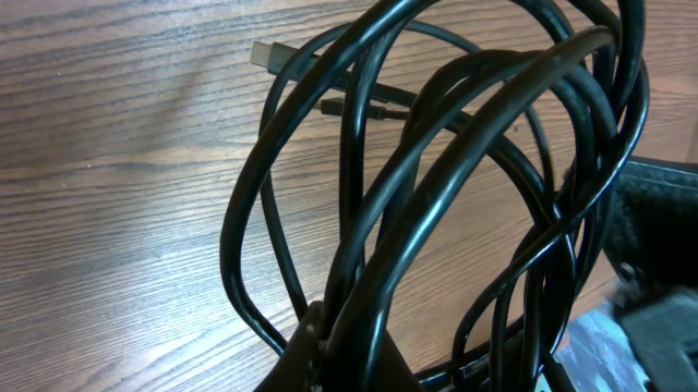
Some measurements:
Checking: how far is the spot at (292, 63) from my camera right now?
27.5 cm.

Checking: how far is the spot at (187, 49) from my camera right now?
24.4 cm.

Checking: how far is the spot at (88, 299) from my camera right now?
26.2 cm.

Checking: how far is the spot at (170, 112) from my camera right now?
25.1 cm.

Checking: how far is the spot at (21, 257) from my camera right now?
23.5 cm.

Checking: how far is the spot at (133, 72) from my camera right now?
23.3 cm.

